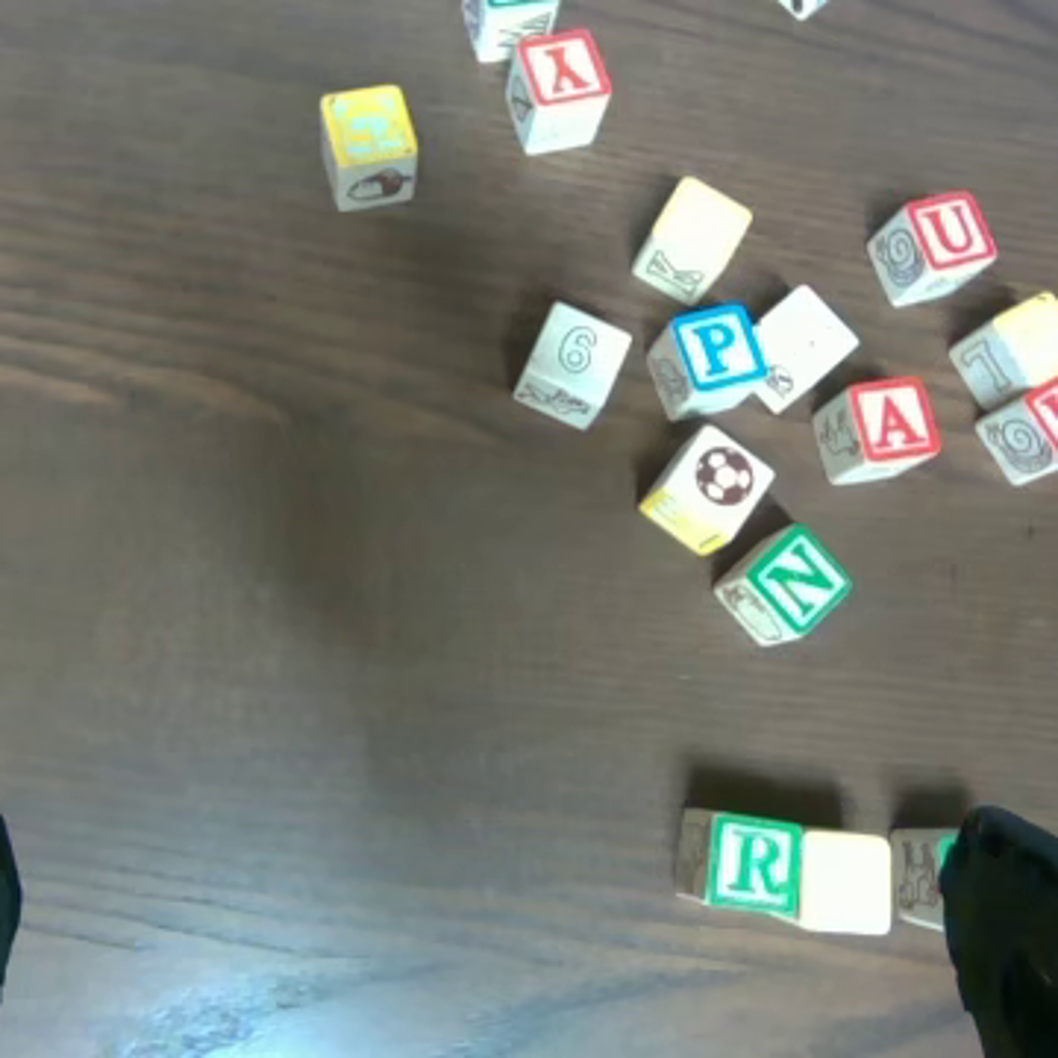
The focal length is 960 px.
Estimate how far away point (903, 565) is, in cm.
36.1
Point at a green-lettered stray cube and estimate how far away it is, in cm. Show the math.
Pixel: (742, 853)
Edges: (676, 854), (801, 873)
Size in pixels = sqrt((801 - 676)^2 + (873 - 854)^2) = 126 px
Physical size ≈ 4.0 cm
Distance from the camera = focal length * physical size / size in pixels = 960 * 4.0 / 126 = 30.5 cm
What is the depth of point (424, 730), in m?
0.326
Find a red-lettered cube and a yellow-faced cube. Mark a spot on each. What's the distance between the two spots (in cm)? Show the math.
Red-lettered cube: pixel (880, 430), depth ≈ 33.9 cm
Yellow-faced cube: pixel (368, 142), depth ≈ 34.0 cm
Difference across the image ≈ 20.9 cm
Depth difference = 34.0 - 33.9 = 0.1 cm
Total distance = sqrt(difference across the image^2 + depth difference^2) = sqrt(20.9^2 + 0.1^2) = 20.9 cm
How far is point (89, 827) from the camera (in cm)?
30.6
